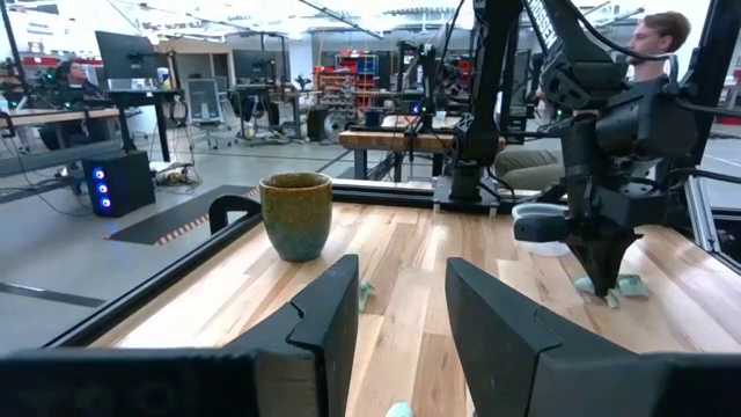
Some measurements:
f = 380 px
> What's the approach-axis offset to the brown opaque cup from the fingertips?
approx. 376 mm
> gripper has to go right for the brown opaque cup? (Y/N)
N
